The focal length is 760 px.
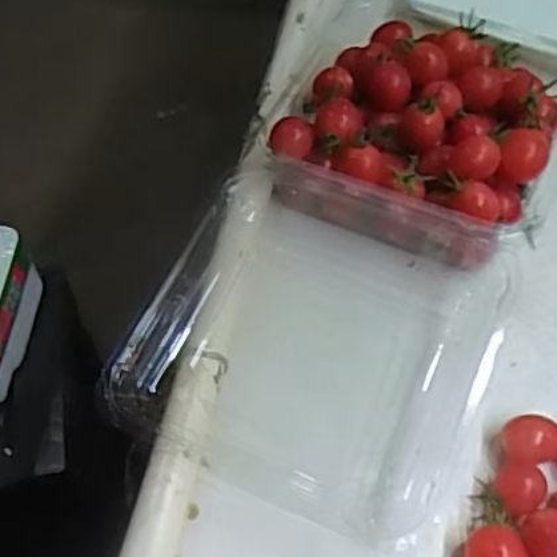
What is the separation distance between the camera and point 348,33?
55.2 cm

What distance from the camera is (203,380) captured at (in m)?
0.41

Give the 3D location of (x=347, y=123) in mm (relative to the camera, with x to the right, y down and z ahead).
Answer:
(40, -91, 450)

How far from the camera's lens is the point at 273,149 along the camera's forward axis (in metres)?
0.45

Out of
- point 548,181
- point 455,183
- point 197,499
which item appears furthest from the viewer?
point 548,181

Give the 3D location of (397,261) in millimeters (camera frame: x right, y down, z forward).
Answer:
(73, -10, 470)

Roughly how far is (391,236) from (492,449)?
13.9 centimetres

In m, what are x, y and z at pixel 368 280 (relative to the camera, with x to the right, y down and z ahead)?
(0.054, 0.001, 0.458)

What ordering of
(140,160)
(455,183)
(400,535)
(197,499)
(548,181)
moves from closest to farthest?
(400,535) < (197,499) < (455,183) < (548,181) < (140,160)

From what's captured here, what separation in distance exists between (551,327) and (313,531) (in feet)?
0.61

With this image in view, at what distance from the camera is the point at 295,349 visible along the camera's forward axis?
42.7cm

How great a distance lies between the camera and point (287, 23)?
1.862 ft

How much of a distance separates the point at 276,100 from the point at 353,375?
8.37 inches

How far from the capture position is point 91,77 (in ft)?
5.47

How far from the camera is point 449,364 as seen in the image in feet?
1.39

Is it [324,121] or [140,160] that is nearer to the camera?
[324,121]

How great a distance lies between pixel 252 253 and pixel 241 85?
119.3 centimetres

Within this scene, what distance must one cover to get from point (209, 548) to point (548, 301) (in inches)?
9.59

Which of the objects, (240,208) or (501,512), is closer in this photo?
(501,512)

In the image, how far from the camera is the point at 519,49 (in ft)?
1.63

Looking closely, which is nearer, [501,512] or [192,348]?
[501,512]

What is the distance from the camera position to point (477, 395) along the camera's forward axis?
0.42m

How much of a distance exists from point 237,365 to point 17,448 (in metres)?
0.32
